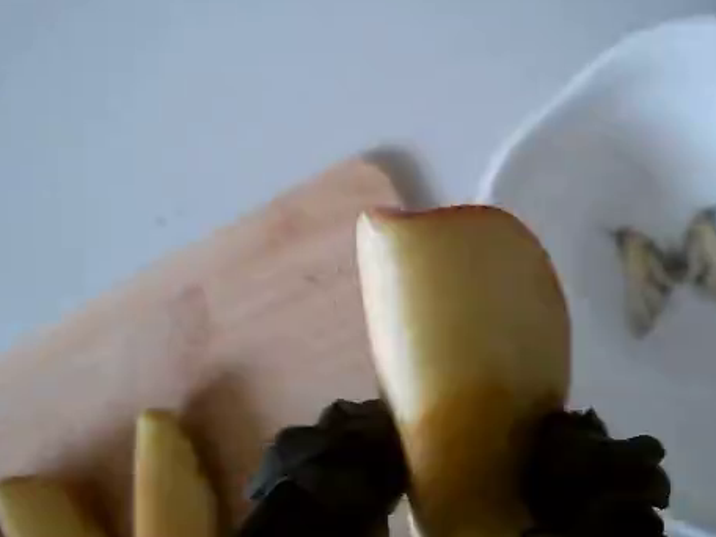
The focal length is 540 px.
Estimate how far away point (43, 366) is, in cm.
25.0
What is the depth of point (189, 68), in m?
0.268
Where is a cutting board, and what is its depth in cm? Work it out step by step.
Pixel: (250, 330)
Opposite edges: (126, 285), (245, 488)
Size in the image = √((245 - 126)² + (488 - 285)²) = 235 px
Actual size ≈ 10.4 cm
Distance = focal length × actual size / size in the image = 540 × 10.4 / 235 = 23.9 cm
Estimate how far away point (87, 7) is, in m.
0.288
